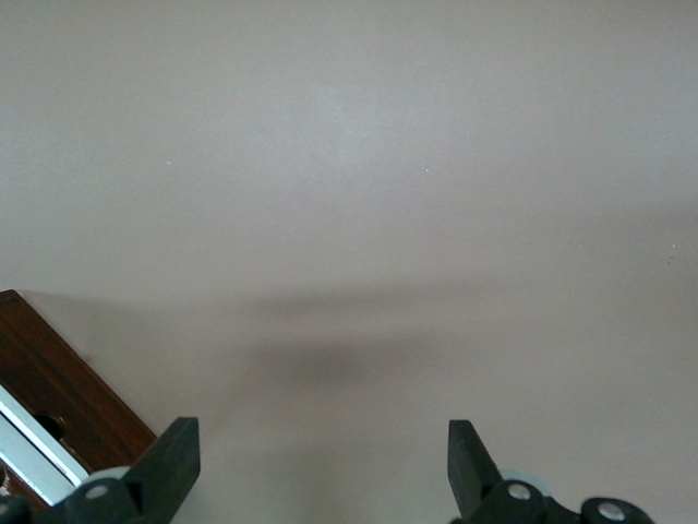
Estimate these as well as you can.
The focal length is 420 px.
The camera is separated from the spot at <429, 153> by 53.9 centimeters.
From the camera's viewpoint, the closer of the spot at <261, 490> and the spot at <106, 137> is the spot at <106, 137>.
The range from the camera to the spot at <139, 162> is 53.8 centimeters.
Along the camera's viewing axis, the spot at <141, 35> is 50.9 centimeters out.
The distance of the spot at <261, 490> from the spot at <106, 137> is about 54.1 centimeters.
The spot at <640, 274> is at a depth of 57.4 centimeters.
